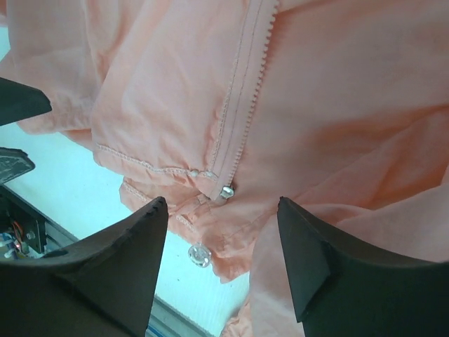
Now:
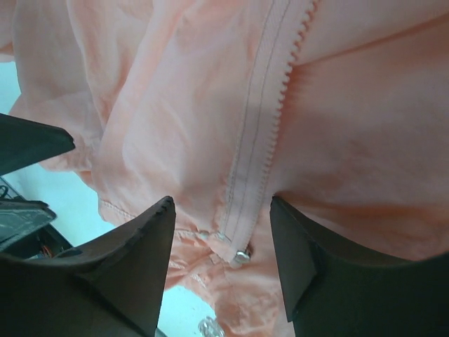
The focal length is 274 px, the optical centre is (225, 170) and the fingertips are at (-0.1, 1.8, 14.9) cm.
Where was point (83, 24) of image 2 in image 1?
out of view
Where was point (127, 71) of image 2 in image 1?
[127, 26]
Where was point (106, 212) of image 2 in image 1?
[103, 156]
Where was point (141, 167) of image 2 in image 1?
[142, 107]
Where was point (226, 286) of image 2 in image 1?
[212, 221]
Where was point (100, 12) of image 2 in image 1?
out of view
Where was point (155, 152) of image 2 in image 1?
[156, 93]
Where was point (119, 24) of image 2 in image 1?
out of view
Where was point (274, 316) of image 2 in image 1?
[254, 240]
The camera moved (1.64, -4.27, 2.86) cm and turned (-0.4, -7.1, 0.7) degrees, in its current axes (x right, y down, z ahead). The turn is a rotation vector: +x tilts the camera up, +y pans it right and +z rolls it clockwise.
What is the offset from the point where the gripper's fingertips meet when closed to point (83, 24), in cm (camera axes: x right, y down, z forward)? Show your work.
In image 1: out of view, so can't triangulate
Estimated depth ~ 17.4 cm
Right of the camera ~ -9.1 cm
Down from the camera ~ -9.4 cm
Offset = (right, down, depth) - fingertips = (-9.1, -9.4, 17.4) - (-0.1, 1.8, 14.9) = (-9.0, -11.2, 2.5) cm
Between the fingers? no
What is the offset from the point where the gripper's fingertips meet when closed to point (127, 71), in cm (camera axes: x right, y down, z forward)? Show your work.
In image 1: (127, 26)
Lens distortion: small
Corrected for the turn = (127, 26) rotated by (0.4, 7.1, -0.7) degrees = (162, 30)
Parallax in y = 30 - 71 = -41 px
Pixels from centre = 30 - 170 = -140 px
Depth = (focal length * move down - pixels from centre * move ahead) / parallax = (274 * (-4.27) - (-140) * 2.86) / (-41) = (-1169.98 - (-400.4)) / (-41) = -769.58 / (-41) = 18.8 cm
Right of the camera = (x - centre x) * depth / focal length = (127 - 225) * 18.8 / 274 = -6.7 cm
Down from the camera = (y - centre y) * depth / focal length = (71 - 170) * 18.8 / 274 = -6.8 cm
Offset = (right, down, depth) - fingertips = (-6.7, -6.8, 18.8) - (-0.1, 1.8, 14.9) = (-6.6, -8.6, 3.9) cm
Between the fingers? no
